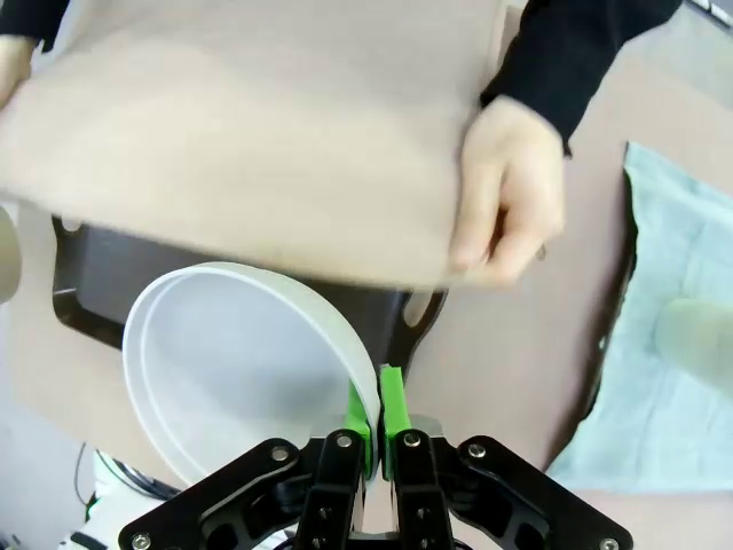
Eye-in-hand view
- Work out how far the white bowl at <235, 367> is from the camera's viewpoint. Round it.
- Depth: 7 inches.
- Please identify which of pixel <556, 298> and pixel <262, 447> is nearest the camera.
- Pixel <262, 447>.
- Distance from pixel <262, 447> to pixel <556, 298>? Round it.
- Just about 13 inches.
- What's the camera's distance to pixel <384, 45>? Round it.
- I'd estimate 13 inches.
